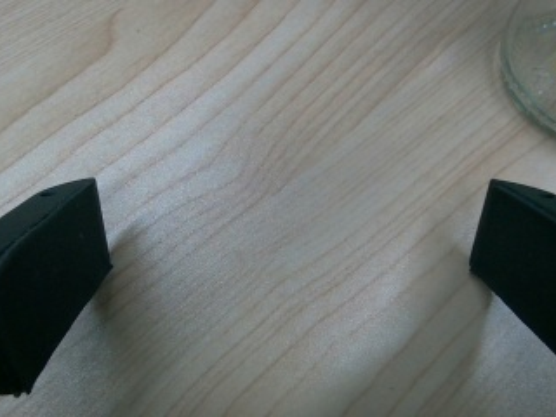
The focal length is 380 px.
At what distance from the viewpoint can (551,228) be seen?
6.9 centimetres

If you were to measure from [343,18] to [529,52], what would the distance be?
2.44 inches

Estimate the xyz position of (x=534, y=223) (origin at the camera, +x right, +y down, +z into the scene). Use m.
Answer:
(0.049, 0.003, 0.073)

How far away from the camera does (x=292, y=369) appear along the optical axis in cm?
8.9

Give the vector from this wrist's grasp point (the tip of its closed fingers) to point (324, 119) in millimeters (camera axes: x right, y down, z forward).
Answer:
(7, -34, 2)

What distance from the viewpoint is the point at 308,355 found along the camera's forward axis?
91 millimetres

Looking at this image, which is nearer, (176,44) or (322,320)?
(322,320)

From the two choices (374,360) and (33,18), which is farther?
(33,18)

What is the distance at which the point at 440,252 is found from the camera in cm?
10.2

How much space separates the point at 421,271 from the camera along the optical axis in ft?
0.33

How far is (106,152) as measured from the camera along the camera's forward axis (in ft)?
0.35

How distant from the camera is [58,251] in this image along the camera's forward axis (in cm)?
6.6

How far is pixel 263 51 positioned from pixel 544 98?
0.295 ft

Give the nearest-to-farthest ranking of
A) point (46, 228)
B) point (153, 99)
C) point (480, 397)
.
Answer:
1. point (46, 228)
2. point (480, 397)
3. point (153, 99)

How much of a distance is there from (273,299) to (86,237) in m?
0.05

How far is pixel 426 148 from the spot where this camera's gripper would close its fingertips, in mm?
45

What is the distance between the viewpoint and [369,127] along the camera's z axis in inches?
4.52

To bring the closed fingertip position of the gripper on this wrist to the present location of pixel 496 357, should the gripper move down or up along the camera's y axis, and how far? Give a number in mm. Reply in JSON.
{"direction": "down", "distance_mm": 30}

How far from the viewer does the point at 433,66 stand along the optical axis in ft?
0.41

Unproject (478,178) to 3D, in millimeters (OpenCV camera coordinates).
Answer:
(58, -9, 110)

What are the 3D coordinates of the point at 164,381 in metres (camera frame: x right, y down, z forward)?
(-0.027, 0.040, 0.086)

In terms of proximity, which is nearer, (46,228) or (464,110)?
(46,228)

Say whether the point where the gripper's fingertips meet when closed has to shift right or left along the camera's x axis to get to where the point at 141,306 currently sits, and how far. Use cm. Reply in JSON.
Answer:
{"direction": "left", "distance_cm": 4.0}

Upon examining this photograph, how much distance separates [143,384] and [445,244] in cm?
8.4

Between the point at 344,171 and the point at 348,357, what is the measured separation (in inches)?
1.96

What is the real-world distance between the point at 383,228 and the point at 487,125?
0.05 meters

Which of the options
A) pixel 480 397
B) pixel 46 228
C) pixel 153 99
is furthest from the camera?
pixel 153 99
